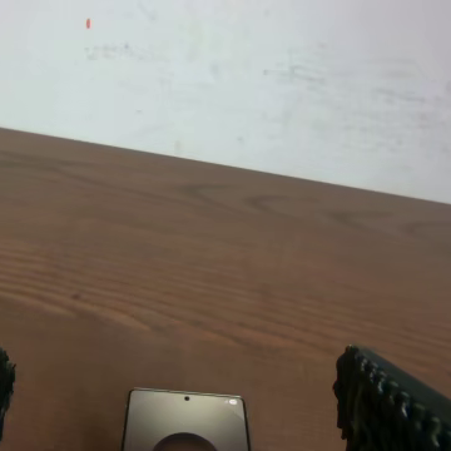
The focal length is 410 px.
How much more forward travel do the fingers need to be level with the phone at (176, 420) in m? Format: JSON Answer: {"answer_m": 0.099}
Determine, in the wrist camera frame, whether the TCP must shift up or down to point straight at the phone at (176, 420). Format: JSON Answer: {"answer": "down"}
